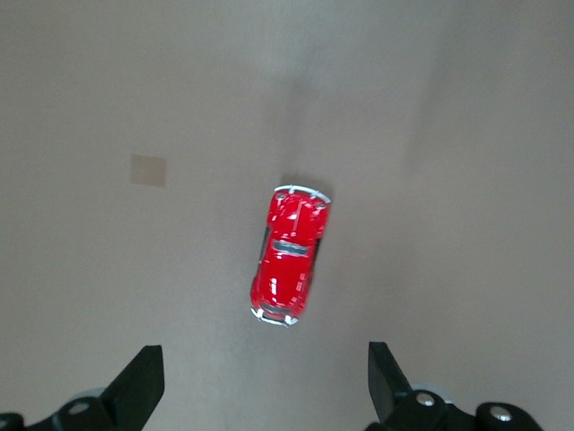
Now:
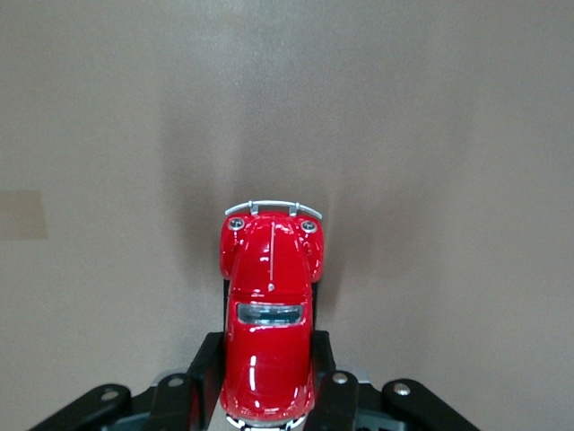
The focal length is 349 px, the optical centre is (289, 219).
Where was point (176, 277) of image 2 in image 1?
[233, 222]
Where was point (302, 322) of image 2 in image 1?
[307, 256]
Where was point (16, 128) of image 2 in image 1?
[160, 122]
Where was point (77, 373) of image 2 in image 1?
[164, 270]
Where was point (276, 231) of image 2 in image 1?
[302, 205]
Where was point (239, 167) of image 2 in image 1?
[282, 164]
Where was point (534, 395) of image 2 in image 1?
[437, 333]
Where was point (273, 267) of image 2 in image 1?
[296, 224]
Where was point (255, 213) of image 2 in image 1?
[292, 192]
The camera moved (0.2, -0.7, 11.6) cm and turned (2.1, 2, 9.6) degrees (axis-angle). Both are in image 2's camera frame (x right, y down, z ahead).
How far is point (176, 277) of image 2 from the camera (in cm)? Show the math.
In image 1: (233, 222)
Lens distortion: small
With the camera's turn undone = (233, 222) rotated by (-2.1, -2, -9.6) degrees = (223, 245)
Parallax in x = 223 - 176 = 47 px
Pixels from centre = 223 - 289 = -66 px
Depth = (focal length * move right - pixels from centre * move ahead) / parallax = (349 * 0.2 - (-66) * 11.6) / 47 = (69.8 - (-765.6)) / 47 = 835.4 / 47 = 17.8 cm
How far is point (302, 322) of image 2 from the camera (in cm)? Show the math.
In image 1: (307, 256)
Lens distortion: small
With the camera's turn undone = (307, 256) rotated by (-2.1, -2, -9.6) degrees = (302, 266)
Parallax in y = 266 - 322 = -56 px
Pixels from centre = 266 - 219 = 47 px
Depth = (focal length * move down - pixels from centre * move ahead) / parallax = (349 * (-0.7) - 47 * 11.6) / (-56) = (-244.3 - 545.2) / (-56) = -789.5 / (-56) = 14.1 cm
